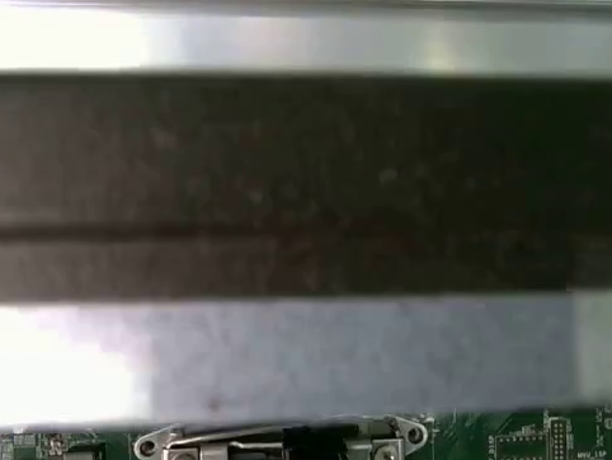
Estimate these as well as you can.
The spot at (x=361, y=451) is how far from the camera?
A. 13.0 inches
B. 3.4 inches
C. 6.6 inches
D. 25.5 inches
C. 6.6 inches
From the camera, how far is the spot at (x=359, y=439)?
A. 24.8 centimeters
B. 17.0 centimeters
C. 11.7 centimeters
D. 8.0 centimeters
B. 17.0 centimeters
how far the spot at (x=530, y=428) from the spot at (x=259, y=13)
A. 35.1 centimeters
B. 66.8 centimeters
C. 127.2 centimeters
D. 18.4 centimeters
D. 18.4 centimeters
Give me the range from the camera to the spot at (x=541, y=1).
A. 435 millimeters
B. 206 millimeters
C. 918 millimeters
B. 206 millimeters
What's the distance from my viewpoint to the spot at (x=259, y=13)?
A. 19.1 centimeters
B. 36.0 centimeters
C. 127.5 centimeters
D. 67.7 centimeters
A. 19.1 centimeters
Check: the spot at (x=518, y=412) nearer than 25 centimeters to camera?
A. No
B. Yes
B. Yes
